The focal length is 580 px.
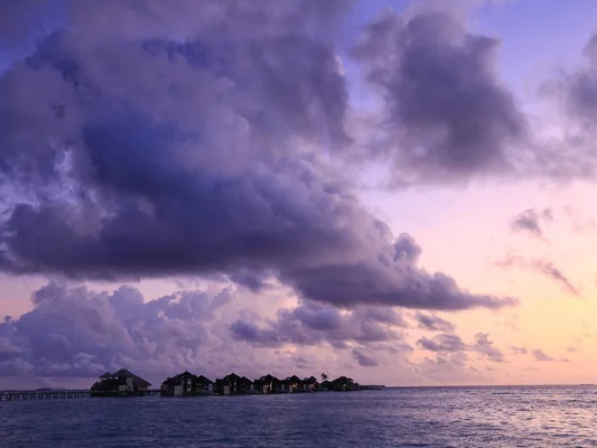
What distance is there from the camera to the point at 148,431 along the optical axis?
74723 mm

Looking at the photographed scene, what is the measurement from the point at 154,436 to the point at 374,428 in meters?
28.8

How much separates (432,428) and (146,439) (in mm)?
38216

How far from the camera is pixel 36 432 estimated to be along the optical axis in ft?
242

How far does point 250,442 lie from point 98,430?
25.8m

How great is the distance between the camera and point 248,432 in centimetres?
7182

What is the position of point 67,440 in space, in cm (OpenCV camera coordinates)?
(-2559, 2396, 6464)

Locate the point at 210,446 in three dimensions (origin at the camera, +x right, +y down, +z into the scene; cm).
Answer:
(-903, 2261, 5950)

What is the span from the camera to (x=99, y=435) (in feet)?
231

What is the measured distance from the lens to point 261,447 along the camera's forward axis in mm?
58202

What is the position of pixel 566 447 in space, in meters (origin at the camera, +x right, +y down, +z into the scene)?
(27.02, 22.49, 59.01)

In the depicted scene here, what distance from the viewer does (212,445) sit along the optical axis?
6025 cm

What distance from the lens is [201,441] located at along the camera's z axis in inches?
2490

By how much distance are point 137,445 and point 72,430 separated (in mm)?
20507

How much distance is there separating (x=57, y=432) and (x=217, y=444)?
25916 millimetres

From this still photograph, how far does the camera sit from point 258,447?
58.2 meters

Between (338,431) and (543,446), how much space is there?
956 inches

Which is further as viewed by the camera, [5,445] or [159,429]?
[159,429]

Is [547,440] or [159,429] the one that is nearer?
[547,440]

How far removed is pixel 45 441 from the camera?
63.4 m
